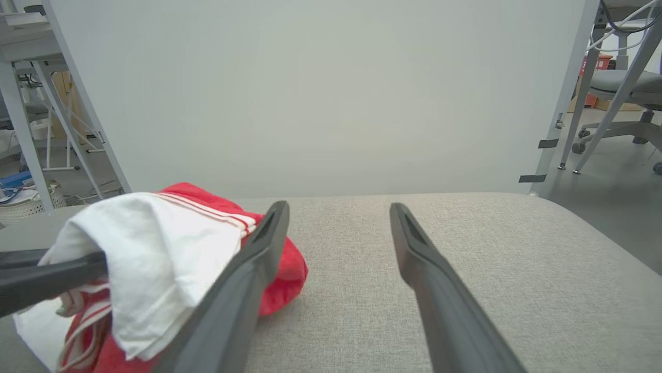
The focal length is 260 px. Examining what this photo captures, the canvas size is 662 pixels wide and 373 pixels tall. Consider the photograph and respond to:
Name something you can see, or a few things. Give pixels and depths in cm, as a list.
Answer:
- pale panel (311, 103): 60.3 cm
- garment (170, 243): 15.3 cm

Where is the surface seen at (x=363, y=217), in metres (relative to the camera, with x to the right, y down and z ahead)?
(0.052, 0.049, 0.389)

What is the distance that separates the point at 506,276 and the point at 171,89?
2.491 ft

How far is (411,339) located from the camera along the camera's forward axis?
0.214 meters

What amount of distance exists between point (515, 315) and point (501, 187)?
0.522 metres

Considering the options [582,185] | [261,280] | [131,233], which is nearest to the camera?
[261,280]

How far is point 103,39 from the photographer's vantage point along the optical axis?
1.891ft

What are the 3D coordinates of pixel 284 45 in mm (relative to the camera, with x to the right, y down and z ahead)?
(-99, -305, 550)

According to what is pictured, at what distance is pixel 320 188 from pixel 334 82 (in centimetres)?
27.8

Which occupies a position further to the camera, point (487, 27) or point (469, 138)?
point (469, 138)

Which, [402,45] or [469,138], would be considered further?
[469,138]

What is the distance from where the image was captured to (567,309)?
0.758 feet

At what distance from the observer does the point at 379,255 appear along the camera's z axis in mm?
305

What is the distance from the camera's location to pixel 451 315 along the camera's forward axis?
62mm

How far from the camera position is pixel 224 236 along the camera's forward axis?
0.571ft

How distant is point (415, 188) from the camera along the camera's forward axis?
680 millimetres

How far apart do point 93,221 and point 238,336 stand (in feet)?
0.497

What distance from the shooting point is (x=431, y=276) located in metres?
0.072
